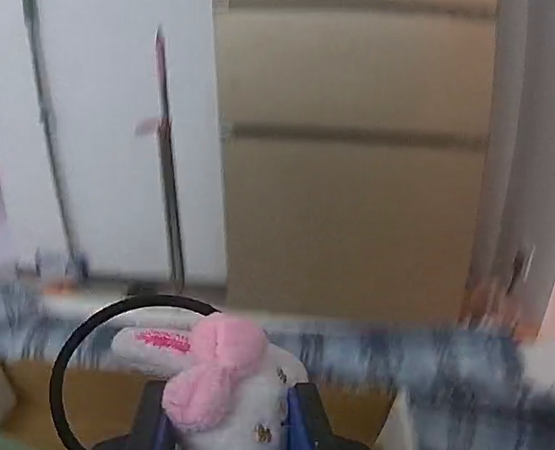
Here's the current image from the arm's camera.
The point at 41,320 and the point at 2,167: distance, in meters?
It comes to 1.540m.

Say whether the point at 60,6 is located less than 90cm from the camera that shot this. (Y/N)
N

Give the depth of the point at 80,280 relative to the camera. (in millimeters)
Around 1762mm.

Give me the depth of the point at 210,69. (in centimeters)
Roughly 144.3cm.

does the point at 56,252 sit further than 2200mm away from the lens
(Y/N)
N

